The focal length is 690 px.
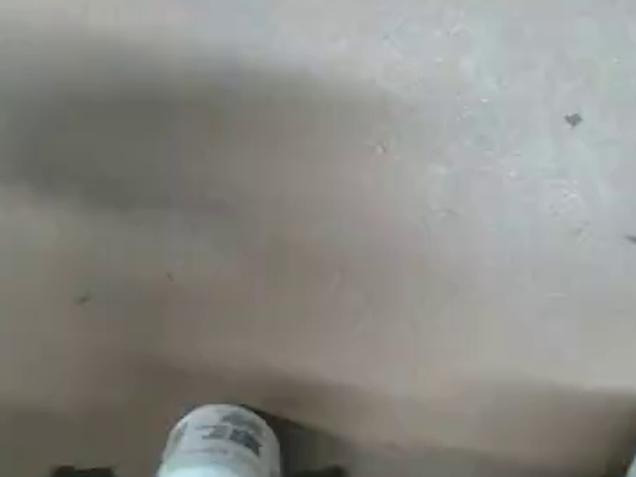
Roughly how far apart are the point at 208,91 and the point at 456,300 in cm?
8.5

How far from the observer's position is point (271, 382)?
7.42 inches

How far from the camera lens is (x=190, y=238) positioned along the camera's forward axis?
181 mm

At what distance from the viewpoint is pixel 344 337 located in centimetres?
18.7

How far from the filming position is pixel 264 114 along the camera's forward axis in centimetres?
17.6

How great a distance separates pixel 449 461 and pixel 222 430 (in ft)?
0.22

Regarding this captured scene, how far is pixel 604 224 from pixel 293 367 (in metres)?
0.09

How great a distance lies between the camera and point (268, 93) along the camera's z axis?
17.5 cm

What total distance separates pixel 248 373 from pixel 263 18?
9.3 centimetres

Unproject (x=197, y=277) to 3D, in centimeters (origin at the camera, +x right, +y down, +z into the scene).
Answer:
(-3.3, 1.1, 18.3)

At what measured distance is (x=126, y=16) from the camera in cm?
17.1

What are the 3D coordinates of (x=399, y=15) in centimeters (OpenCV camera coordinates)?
(1.9, -5.4, 17.3)

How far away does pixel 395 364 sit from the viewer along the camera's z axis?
18.9cm

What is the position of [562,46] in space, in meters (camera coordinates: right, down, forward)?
(0.059, -0.046, 0.176)

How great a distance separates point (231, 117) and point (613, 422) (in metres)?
0.13

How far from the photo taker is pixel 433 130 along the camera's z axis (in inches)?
7.02

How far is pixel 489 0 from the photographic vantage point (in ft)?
0.57

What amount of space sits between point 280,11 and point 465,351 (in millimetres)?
101
